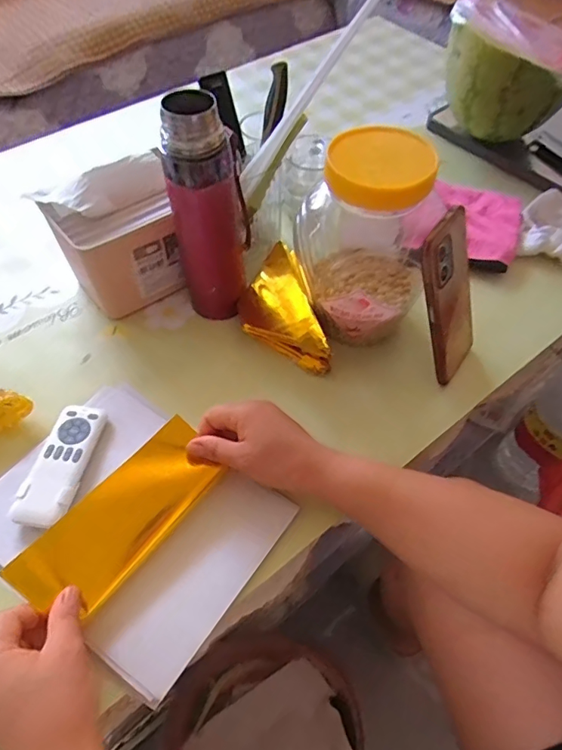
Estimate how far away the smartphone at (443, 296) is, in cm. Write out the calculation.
Edge pixels: (441, 218), (453, 377)
True size across the line of sight ≈ 15.7 cm
Apparent size = √((453 - 441)² + (377 - 218)²) = 159 px
Focal length ≈ 470 px
Distance from the camera = focal length · true size / apparent size = 470 · 15.7 / 159 = 46.4 cm
